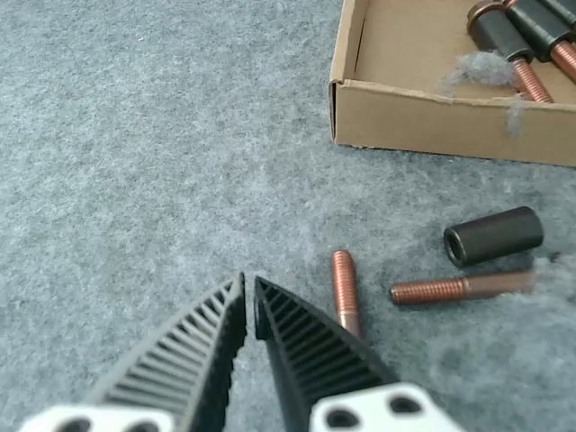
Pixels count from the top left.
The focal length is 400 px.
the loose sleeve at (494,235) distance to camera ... 16 centimeters
